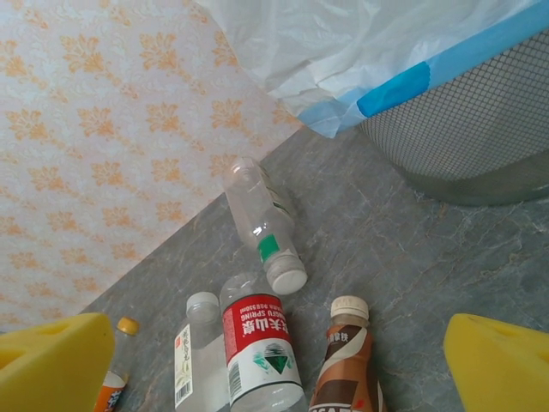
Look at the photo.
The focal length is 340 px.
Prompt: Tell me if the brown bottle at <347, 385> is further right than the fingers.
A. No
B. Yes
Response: B.

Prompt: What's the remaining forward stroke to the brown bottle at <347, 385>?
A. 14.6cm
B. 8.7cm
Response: B.

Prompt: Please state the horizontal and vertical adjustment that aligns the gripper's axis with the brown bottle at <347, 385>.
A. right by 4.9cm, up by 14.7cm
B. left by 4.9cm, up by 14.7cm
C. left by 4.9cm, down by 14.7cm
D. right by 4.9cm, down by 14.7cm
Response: D.

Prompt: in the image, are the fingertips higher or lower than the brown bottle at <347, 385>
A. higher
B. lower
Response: A.

